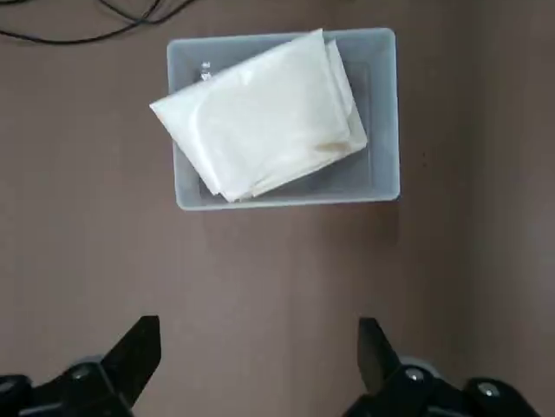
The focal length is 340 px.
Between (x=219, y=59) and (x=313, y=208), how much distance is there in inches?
11.30

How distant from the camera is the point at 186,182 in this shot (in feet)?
1.73

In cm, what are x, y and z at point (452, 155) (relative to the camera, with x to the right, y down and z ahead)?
(29.8, -10.0, 57.6)

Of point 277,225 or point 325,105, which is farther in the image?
point 277,225

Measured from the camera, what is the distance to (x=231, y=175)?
1.609 feet

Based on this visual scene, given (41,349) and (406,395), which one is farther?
(41,349)

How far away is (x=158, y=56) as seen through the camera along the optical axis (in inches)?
22.55

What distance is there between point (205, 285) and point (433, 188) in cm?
43.1

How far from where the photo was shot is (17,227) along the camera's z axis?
594mm

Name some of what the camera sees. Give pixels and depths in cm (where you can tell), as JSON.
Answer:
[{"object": "folded cream cloth", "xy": [260, 118], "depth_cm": 47.3}, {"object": "clear plastic box", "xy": [381, 112]}, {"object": "brown table", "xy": [278, 261], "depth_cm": 59.3}]

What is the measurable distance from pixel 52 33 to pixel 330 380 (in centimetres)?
77.9

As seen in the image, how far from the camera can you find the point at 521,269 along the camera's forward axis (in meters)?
0.58

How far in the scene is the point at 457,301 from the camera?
1.932 feet

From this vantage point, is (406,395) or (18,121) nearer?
(406,395)

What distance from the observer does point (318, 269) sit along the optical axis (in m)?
0.59

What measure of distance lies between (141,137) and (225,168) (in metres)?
0.20

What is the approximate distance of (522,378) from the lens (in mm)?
597

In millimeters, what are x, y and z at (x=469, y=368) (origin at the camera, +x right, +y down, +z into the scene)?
(342, 278, 597)
